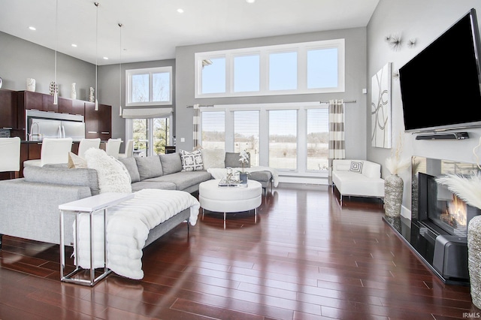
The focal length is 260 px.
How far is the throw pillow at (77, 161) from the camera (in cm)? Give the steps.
Endpoints: (68, 162), (86, 162)
Real size ≈ 19.8 cm
Size in pixels = 86 - 68 = 18 px
Depth = focal length × real size / size in pixels = 260 × 19.8 / 18 = 286.0 cm
